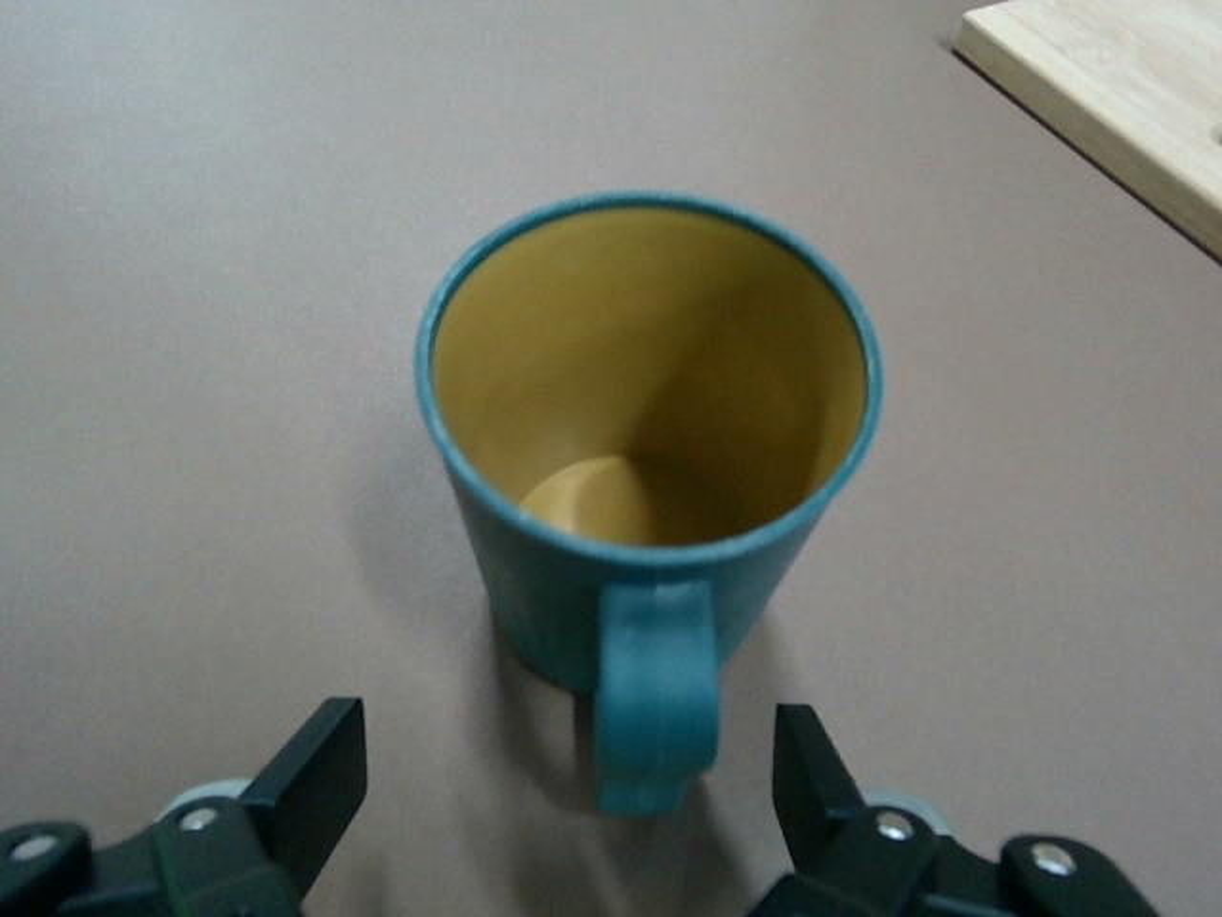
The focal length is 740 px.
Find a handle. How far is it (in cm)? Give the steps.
Pixel: (655, 698)
Edge pixels: (596, 698), (716, 698)
Apparent size = 716 - 596 = 120 px
Actual size: about 1.8 cm
Depth = focal length * actual size / apparent size = 740 * 1.8 / 120 = 11.1 cm
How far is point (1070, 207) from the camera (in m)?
0.305
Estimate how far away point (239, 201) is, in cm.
28.7
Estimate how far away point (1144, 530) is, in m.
0.224
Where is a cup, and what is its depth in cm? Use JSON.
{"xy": [652, 373], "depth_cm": 19.3}
